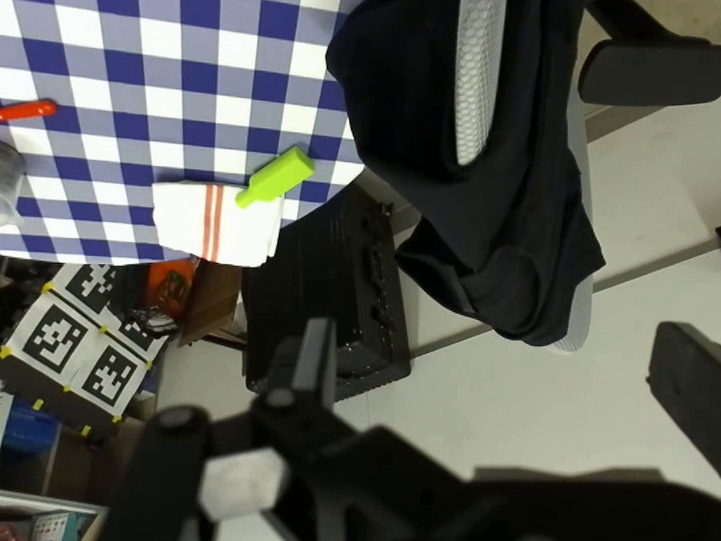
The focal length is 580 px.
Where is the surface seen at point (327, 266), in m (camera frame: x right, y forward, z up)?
(-0.098, 1.739, 0.012)

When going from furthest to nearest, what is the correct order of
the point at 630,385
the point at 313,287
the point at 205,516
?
1. the point at 313,287
2. the point at 630,385
3. the point at 205,516

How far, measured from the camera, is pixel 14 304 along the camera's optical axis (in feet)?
5.921

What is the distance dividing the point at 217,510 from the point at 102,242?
873 mm

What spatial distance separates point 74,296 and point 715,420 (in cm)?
200.2

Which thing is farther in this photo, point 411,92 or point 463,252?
point 411,92

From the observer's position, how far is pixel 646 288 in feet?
4.841

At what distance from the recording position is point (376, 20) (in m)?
0.524

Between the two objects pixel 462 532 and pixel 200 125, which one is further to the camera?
pixel 200 125

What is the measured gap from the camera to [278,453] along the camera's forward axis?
10.7 cm

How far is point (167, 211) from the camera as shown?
0.816 metres

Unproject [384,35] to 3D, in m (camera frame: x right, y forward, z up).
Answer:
(0.022, 0.509, 0.206)

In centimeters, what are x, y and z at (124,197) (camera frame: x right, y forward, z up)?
(-33.0, 82.5, 10.3)

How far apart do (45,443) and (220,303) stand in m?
0.663

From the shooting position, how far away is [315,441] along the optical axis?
0.102m

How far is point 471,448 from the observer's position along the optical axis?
1.528m

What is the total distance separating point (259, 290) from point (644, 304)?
112.7 centimetres

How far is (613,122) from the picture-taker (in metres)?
2.032

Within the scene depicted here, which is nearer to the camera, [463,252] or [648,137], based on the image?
[463,252]

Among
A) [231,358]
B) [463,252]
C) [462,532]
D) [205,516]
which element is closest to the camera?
[462,532]

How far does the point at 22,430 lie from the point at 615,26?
1.819 m

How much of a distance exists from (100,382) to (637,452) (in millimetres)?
1637

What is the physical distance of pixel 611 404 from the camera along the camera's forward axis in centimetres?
138.3
